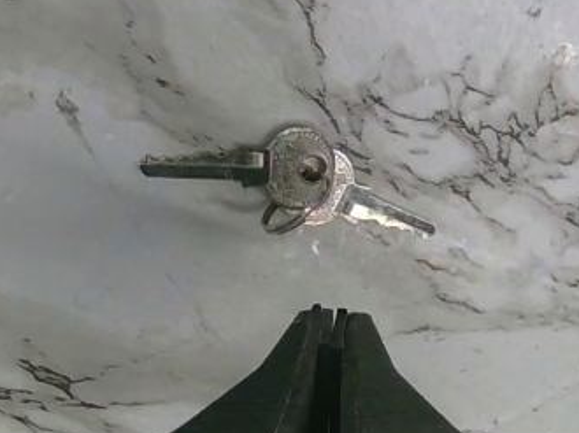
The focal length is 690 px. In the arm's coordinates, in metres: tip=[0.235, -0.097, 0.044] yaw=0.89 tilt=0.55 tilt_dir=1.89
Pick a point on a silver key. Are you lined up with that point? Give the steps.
Silver key: at (351, 200)
Going straight down, the gripper lands at: (300, 262)
Offset right in the picture ~ 0.013 m
Offset up in the picture ~ 0.016 m
Picture right, in the arm's axes = (cos(yaw), sin(yaw)) = (cos(0.89), sin(0.89)) = (0.629, 0.777)
Picture up, in the arm's axes = (-sin(yaw), cos(yaw)) = (-0.777, 0.629)
Move = offset right * picture right + offset up * picture up = 0.013 * (0.629, 0.777) + 0.016 * (-0.777, 0.629) = (-0.004, 0.020) m
Target = tip + move = (0.235, -0.097) + (-0.004, 0.020) = (0.231, -0.077) m
Length of the move = sqrt((-0.004)**2 + 0.020**2) = 0.02040 m
Lined up (within 0.02 m)? 0.02040 >= 0.02, so no
